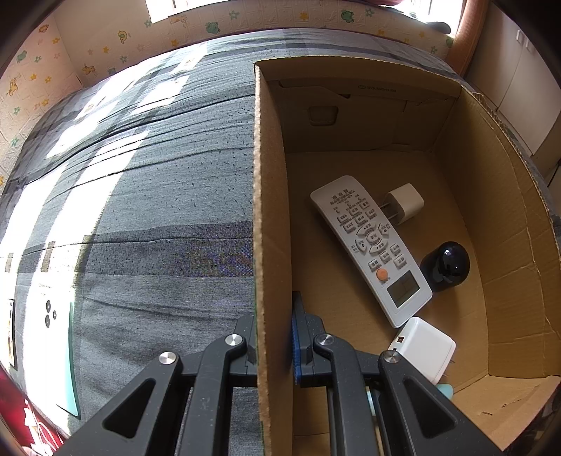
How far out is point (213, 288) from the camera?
17.4 cm

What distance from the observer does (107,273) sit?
7.29 inches

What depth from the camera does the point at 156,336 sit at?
15.6 centimetres

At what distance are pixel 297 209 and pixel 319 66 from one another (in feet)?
0.441

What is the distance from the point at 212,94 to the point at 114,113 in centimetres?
30.2

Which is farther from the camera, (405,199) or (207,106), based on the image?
(207,106)

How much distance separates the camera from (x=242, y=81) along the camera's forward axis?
330mm

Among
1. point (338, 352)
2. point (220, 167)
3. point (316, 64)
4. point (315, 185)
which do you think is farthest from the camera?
point (220, 167)

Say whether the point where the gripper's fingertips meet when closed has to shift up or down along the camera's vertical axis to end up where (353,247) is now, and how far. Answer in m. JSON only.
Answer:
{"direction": "up", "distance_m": 0.031}

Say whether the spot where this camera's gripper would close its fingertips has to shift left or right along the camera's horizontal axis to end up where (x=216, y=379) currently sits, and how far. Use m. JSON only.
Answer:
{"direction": "left", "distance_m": 0.019}

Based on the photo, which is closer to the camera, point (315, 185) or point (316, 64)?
point (316, 64)

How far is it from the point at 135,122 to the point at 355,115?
40.6 cm

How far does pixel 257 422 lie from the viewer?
12.5 cm

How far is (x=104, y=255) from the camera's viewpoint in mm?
195

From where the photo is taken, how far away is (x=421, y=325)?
4.92 inches

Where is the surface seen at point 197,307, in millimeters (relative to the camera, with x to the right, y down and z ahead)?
(-67, 54, 168)

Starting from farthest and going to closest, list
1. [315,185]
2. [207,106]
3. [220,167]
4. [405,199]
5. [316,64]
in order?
1. [207,106]
2. [220,167]
3. [315,185]
4. [405,199]
5. [316,64]

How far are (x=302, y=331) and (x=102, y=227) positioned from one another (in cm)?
27.6

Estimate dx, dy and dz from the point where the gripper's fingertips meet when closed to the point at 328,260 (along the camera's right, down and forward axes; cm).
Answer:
(4.4, -2.0, 4.7)

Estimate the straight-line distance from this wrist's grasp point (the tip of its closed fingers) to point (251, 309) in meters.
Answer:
0.043

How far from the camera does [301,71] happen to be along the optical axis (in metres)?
0.138

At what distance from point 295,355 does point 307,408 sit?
104 millimetres

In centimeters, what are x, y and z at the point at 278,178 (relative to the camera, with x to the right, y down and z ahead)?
(0.1, -3.4, 11.1)

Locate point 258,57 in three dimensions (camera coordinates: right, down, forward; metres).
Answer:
(-0.046, -0.463, 0.390)

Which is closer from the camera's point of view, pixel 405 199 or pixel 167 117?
pixel 405 199

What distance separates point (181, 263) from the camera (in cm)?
18.6

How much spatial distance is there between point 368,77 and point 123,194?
314 mm
